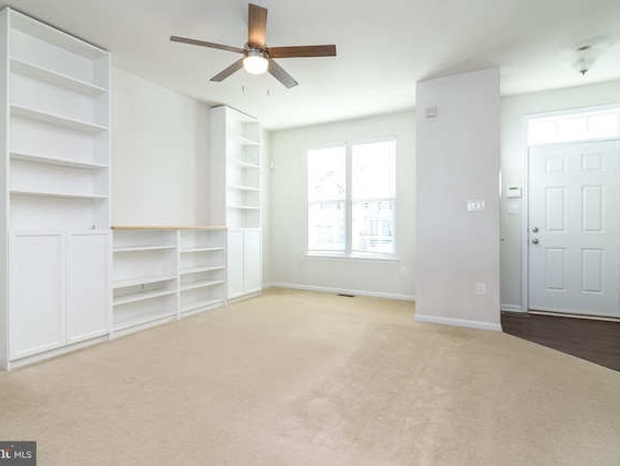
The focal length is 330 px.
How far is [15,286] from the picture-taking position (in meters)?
2.61

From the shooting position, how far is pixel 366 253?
218 inches

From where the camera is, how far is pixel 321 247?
5918 millimetres

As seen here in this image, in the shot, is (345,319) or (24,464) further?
(345,319)

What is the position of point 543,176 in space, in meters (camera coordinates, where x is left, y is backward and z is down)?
(-3.06, -4.36, -0.74)

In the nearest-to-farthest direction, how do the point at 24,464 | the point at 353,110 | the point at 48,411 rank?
the point at 24,464 < the point at 48,411 < the point at 353,110

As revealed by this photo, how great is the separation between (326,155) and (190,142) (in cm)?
230

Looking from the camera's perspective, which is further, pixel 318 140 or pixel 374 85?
pixel 318 140

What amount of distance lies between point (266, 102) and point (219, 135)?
877 millimetres

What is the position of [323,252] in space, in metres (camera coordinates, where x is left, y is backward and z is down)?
(-0.23, -5.90, 0.35)

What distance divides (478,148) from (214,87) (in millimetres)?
3267

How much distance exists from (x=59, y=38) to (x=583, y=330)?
603 cm

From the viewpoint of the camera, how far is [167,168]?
4.34m

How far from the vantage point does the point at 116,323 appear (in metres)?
3.51

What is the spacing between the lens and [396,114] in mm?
5240

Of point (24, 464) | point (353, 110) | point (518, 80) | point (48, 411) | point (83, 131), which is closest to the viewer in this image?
point (24, 464)

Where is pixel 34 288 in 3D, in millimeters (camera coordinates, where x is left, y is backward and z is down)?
(2256, -2718, 455)

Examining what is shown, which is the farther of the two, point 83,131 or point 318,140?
point 318,140

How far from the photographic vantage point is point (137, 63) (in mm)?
3576

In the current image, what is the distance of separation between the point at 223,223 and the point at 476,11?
12.4 feet

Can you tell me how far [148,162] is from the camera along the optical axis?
4.10 metres

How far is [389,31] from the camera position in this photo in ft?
9.70

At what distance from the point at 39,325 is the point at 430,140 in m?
4.31
